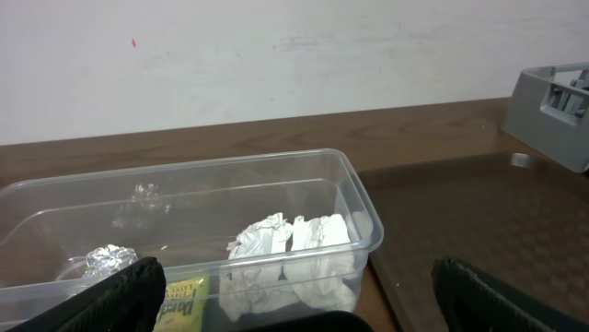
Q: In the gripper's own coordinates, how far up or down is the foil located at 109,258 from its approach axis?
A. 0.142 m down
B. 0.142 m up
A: A.
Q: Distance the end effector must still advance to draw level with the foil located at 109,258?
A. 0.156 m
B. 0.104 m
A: A.
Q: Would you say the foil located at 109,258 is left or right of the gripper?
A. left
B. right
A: A.
